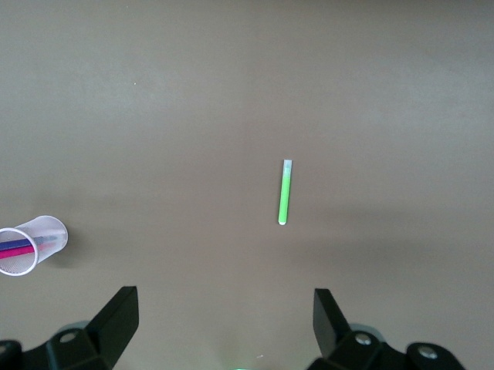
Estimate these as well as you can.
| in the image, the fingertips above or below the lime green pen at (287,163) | below |
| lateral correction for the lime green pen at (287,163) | right by 0.090 m |
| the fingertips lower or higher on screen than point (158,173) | lower |
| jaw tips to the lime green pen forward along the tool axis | 0.427 m |
